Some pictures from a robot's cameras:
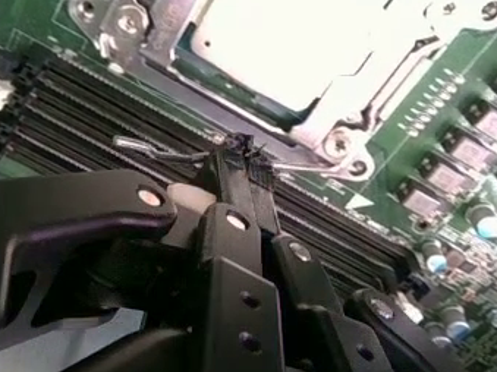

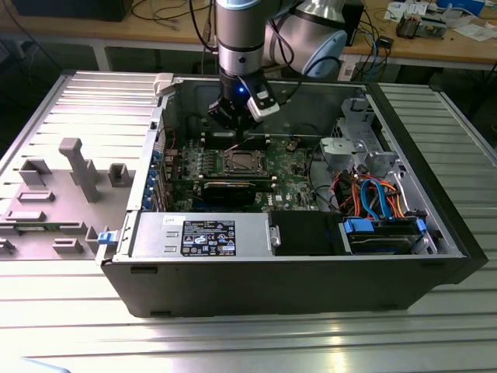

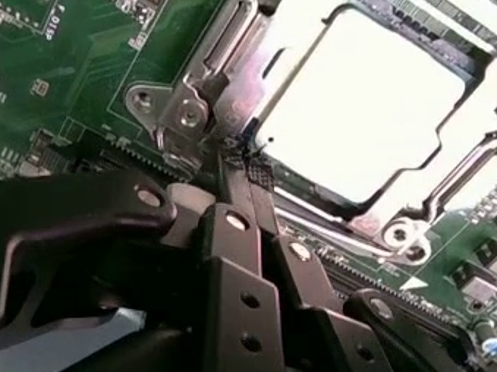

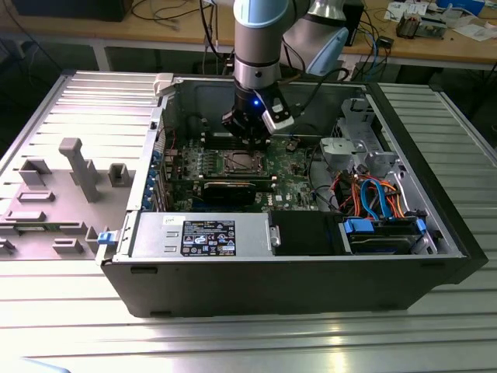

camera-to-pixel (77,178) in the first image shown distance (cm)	10
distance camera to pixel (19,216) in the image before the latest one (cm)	9
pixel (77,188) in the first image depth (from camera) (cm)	10
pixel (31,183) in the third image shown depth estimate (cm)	9
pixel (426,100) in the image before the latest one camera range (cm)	15
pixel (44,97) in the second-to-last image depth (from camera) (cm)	15
